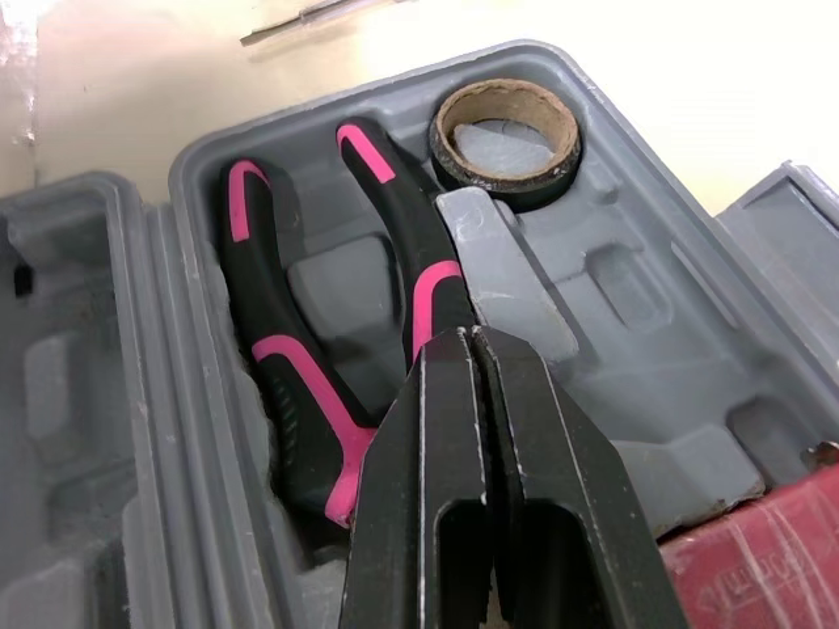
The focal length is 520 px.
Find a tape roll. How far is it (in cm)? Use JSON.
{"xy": [500, 98], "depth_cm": 14.6}
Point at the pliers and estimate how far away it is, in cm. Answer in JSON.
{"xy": [324, 429], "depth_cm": 10.5}
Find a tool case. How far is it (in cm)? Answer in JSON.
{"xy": [144, 518], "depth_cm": 9.8}
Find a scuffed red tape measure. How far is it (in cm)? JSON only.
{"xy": [758, 566], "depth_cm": 8.6}
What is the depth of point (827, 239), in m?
0.11
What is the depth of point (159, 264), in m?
0.12
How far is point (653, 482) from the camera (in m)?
0.09
